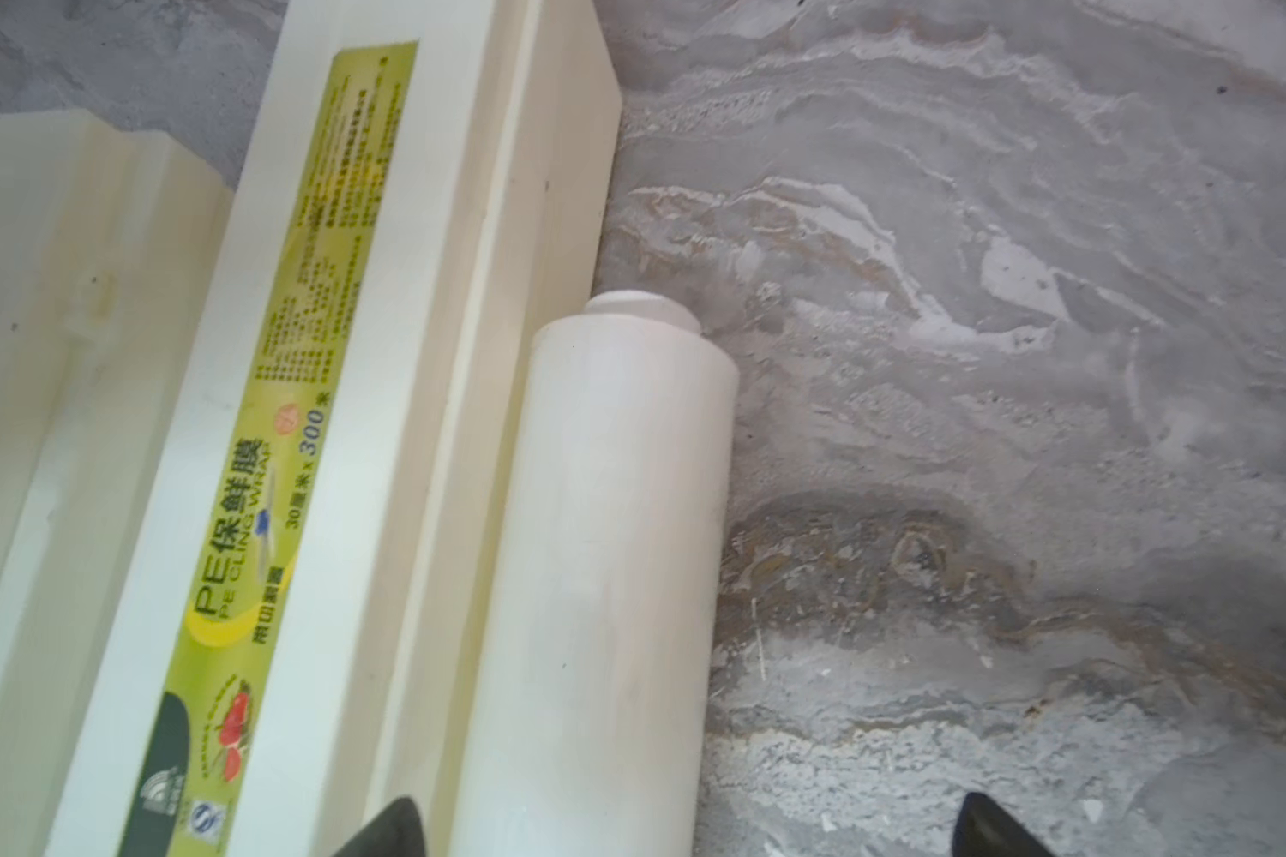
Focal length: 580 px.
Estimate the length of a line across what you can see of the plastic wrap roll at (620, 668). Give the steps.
Physical size ≈ 5.9 cm
Endpoints: (482, 651), (706, 679)
Size in pixels = √((706 − 482)² + (679 − 651)²) = 226 px
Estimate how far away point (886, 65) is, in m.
0.235
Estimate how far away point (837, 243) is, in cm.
22.4
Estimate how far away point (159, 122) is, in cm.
32.6
